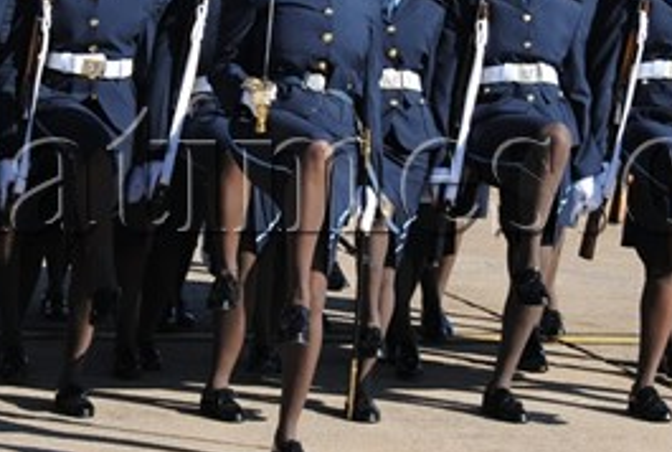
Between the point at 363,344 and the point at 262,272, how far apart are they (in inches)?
72.7

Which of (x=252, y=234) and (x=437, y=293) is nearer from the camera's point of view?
(x=252, y=234)

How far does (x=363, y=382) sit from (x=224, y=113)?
122 cm

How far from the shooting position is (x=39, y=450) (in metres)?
8.28

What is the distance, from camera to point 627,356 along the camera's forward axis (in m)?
10.9

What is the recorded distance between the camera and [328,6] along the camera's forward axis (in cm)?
848

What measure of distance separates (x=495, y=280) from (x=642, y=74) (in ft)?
11.9

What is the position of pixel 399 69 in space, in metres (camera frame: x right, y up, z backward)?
(0.26, 0.63, -9.49)

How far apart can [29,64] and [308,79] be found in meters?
1.15

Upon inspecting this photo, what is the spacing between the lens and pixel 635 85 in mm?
9629

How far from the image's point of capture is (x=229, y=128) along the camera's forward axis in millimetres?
8493

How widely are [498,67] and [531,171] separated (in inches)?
18.5

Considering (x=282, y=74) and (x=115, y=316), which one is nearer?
(x=282, y=74)

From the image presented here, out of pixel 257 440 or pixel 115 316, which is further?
pixel 115 316

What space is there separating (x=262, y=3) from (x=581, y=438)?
6.83ft

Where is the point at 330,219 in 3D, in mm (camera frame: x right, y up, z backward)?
(-18, 23, -8418)

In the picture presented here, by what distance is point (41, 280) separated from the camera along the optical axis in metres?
12.4

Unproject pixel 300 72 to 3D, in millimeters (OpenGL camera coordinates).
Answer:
(-128, 555, -8500)

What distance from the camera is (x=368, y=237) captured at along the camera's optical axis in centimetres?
887

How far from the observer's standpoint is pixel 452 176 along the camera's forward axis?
9572mm

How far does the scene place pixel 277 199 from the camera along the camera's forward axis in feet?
27.5
